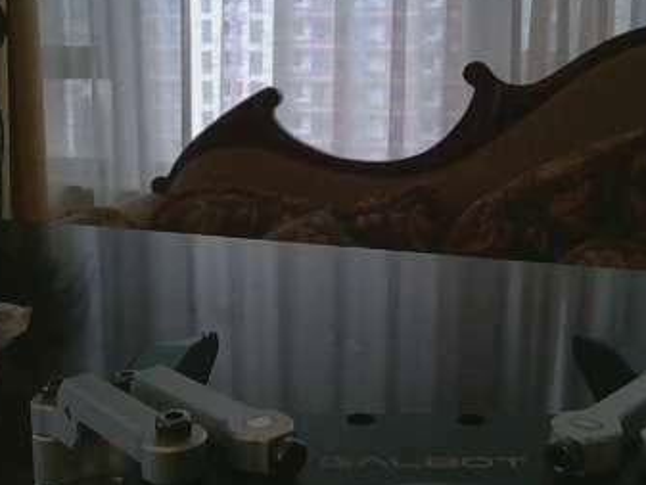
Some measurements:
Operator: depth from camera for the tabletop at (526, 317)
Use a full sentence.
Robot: The scene depth at the tabletop at (526, 317) is 0.52 metres.
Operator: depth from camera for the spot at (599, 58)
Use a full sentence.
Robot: The scene depth at the spot at (599, 58) is 1.73 metres.
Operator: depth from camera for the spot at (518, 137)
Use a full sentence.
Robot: The scene depth at the spot at (518, 137) is 1.81 metres.
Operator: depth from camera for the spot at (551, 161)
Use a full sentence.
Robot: The scene depth at the spot at (551, 161) is 1.65 metres.
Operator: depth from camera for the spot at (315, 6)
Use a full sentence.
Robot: The scene depth at the spot at (315, 6) is 2.49 metres.
